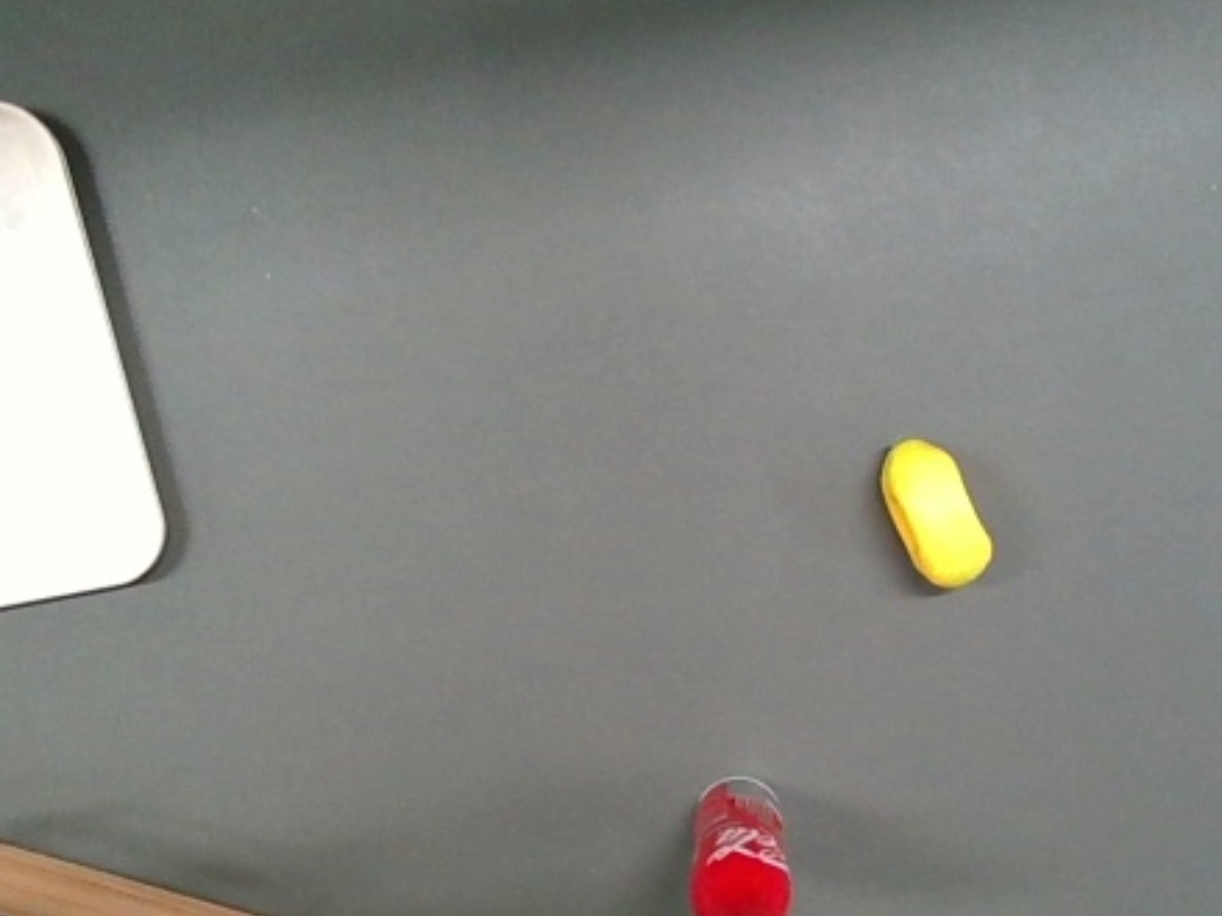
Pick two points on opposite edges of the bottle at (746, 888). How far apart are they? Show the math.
Real span ≈ 5.0 cm
Edges: (691, 888), (789, 888)
Apparent span = 789 - 691 = 98 px
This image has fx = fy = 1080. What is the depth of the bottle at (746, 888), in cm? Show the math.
Distance = focal length · real span / apparent span = 1080 · 5.0 / 98 = 55.1 cm
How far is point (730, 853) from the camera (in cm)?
56.0
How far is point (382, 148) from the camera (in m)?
0.59
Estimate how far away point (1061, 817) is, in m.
0.67
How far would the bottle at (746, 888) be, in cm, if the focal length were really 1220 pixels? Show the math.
Distance = focal length · real span / apparent span = 1220 · 5.0 / 98 = 62.2 cm
